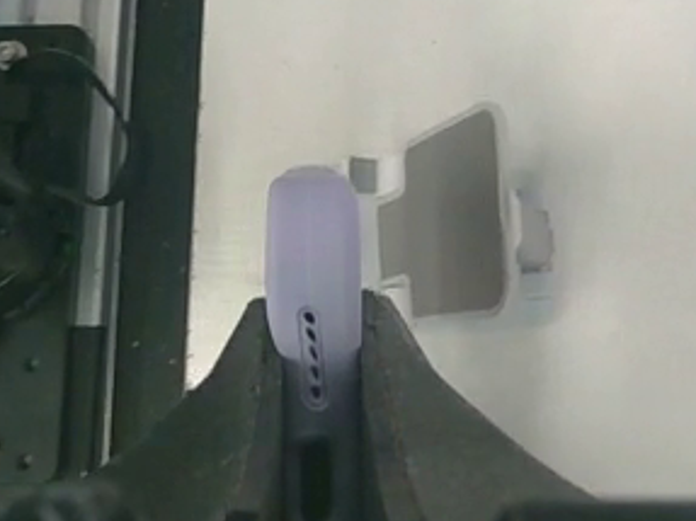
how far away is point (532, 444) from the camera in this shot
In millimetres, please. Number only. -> 386
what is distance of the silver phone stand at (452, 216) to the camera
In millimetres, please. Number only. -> 301
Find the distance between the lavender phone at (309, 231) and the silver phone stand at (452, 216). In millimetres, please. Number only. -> 192
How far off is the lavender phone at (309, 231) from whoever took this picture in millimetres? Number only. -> 113
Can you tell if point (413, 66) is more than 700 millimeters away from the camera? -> No.
